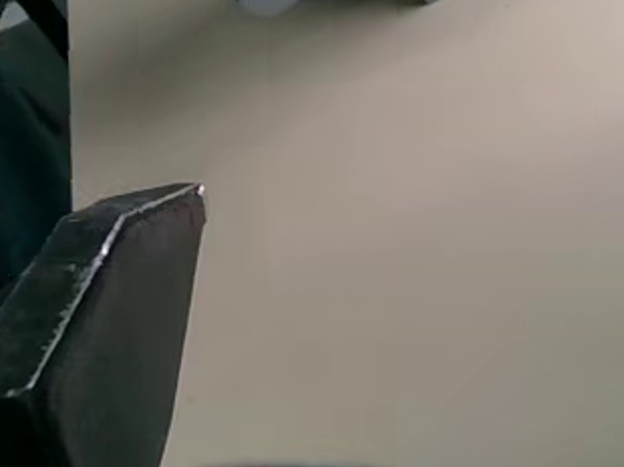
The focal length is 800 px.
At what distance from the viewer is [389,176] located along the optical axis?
327 millimetres

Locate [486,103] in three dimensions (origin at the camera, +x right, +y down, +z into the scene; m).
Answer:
(0.077, -0.057, 0.340)

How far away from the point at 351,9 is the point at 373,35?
0.099 ft

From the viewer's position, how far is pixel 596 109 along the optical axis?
0.32 meters

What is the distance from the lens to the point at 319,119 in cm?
36.3

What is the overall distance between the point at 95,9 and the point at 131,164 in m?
0.17

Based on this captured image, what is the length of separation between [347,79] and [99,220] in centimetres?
30.6

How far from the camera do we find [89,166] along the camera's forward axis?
389 millimetres

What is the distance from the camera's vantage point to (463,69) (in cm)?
36.0

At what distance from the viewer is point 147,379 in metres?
0.08

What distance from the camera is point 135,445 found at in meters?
0.08

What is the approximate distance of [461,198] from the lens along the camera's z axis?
30.7cm

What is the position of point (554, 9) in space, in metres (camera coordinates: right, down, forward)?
(0.118, -0.109, 0.372)

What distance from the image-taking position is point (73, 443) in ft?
0.22

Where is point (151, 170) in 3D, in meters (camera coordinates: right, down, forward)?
(-0.072, -0.030, 0.372)
